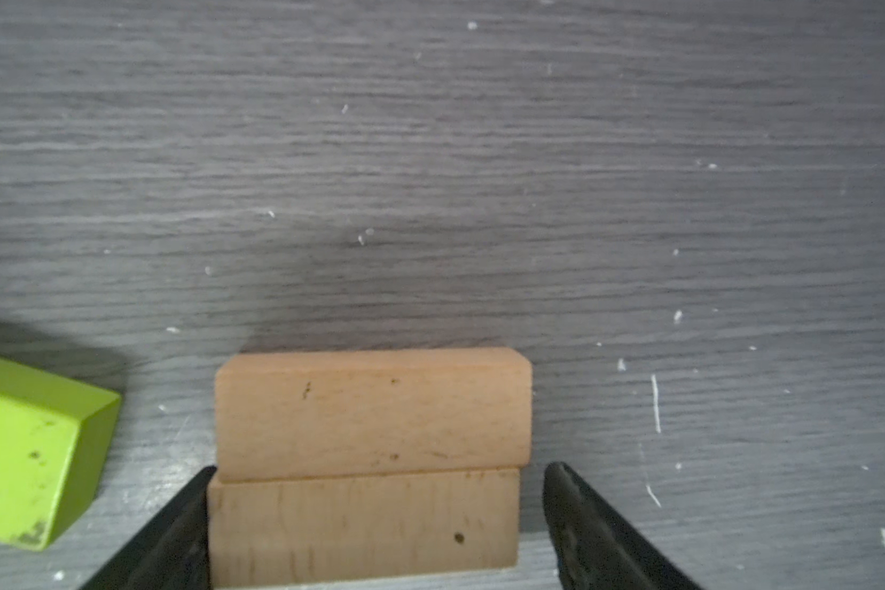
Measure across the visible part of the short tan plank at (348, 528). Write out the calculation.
Physical span: about 7.4 cm
Edge pixels: (209, 533), (518, 523)
Span in pixels = sqrt((518 - 209)^2 + (533 - 523)^2) = 309 px
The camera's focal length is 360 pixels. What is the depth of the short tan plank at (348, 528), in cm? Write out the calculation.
Depth = focal length * physical span / span in pixels = 360 * 7.4 / 309 = 8.6 cm
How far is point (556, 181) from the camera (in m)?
0.10
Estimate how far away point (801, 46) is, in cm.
10.4
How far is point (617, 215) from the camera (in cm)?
10.2
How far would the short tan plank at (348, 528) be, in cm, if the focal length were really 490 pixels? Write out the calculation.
Depth = focal length * physical span / span in pixels = 490 * 7.4 / 309 = 11.7 cm
